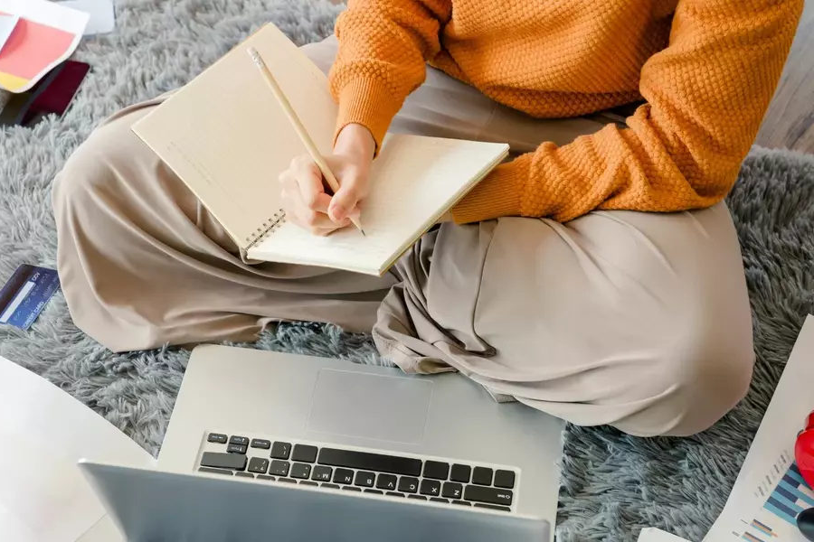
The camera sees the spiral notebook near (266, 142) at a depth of one hundred fourteen centimetres.
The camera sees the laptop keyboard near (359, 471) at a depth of one hundred seventeen centimetres.
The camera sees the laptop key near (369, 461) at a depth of one hundred seventeen centimetres.
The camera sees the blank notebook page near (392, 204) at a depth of one hundred eight centimetres.
